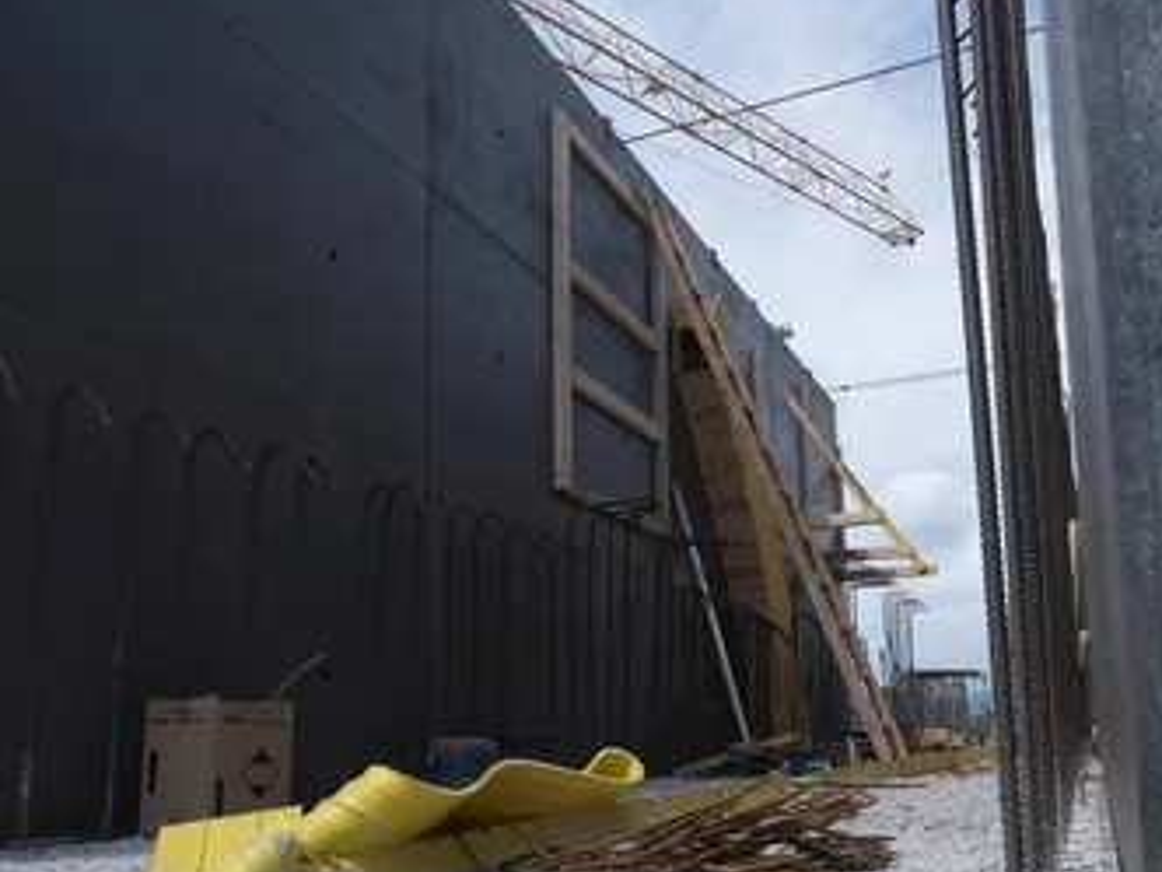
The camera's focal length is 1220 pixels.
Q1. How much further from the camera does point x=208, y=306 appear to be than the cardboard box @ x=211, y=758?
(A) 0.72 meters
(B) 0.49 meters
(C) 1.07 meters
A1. B

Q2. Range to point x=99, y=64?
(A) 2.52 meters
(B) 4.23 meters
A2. A

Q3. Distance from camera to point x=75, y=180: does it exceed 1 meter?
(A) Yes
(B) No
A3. A

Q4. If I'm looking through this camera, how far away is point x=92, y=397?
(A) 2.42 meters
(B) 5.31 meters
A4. A

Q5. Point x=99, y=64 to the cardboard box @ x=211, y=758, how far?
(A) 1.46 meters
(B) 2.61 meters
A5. A

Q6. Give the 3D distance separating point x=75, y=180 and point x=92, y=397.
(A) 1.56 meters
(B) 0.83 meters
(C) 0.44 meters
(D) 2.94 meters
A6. C

